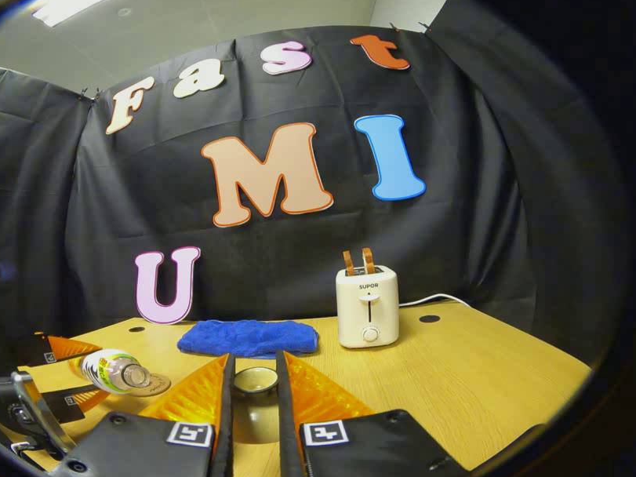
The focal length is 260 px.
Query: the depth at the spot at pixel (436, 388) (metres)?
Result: 0.270 meters
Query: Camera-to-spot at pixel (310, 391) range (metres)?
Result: 0.090 meters
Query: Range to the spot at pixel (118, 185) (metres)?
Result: 0.735 meters
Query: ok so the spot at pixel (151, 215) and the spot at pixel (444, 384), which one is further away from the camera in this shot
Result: The spot at pixel (151, 215)
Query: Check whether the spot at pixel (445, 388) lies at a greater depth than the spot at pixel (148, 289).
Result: Nope
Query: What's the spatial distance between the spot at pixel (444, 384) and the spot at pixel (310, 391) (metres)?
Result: 0.314 meters
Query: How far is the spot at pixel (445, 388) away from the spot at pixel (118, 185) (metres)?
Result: 1.176 meters
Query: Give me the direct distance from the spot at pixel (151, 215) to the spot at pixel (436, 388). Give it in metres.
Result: 0.937 meters
